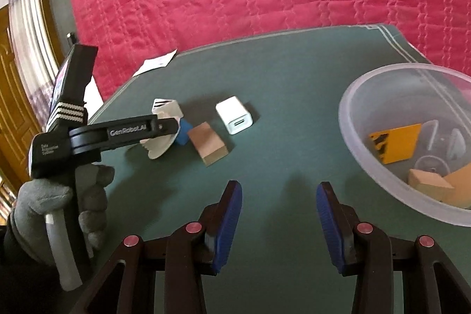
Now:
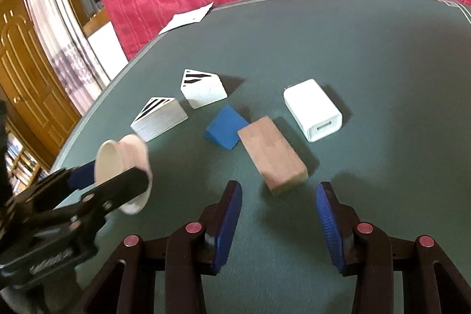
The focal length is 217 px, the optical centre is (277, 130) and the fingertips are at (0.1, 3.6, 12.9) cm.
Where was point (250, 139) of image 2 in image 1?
[194, 134]
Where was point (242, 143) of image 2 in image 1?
[190, 137]
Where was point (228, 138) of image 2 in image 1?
[182, 138]
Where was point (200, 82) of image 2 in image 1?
[164, 105]
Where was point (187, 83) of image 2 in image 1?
[155, 107]
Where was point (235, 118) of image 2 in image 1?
[187, 126]
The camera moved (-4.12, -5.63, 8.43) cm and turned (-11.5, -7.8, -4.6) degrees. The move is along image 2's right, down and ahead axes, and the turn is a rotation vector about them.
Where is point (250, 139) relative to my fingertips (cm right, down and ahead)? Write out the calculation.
Same point in image 1: (194, 134)
Lens distortion: small
With the camera's turn undone = (194, 134) rotated by (11.5, 7.8, 4.6) degrees = (227, 85)
Shift in y = 85 - 139 = -54 px
Pixels from centre = 85 - 130 = -45 px
Depth = (focal length * move down - pixels from centre * move ahead) / shift = (217 * (-5.63) - (-45) * 8.43) / (-54) = (-1221.71 - (-379.35)) / (-54) = -842.36 / (-54) = 15.6 cm
Right of the camera = (x - centre x) * depth / focal length = (250 - 277) * 15.6 / 217 = -1.9 cm
Down from the camera = (y - centre y) * depth / focal length = (139 - 130) * 15.6 / 217 = 0.6 cm
Offset = (right, down, depth) - fingertips = (-1.9, 0.6, 15.6) - (0.1, 3.6, 12.9) = (-2.0, -3.0, 2.7) cm
Between the fingers? no
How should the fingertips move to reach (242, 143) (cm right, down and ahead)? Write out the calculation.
Same point in image 1: (190, 137)
Lens distortion: small
With the camera's turn undone = (190, 137) rotated by (11.5, 7.8, 4.6) degrees = (223, 88)
Shift in y = 88 - 143 = -55 px
Pixels from centre = 88 - 130 = -42 px
Depth = (focal length * move down - pixels from centre * move ahead) / shift = (217 * (-5.63) - (-42) * 8.43) / (-55) = (-1221.71 - (-354.06)) / (-55) = -867.65 / (-55) = 15.8 cm
Right of the camera = (x - centre x) * depth / focal length = (242 - 277) * 15.8 / 217 = -2.5 cm
Down from the camera = (y - centre y) * depth / focal length = (143 - 130) * 15.8 / 217 = 0.9 cm
Offset = (right, down, depth) - fingertips = (-2.5, 0.9, 15.8) - (0.1, 3.6, 12.9) = (-2.6, -2.7, 2.9) cm
Between the fingers? no
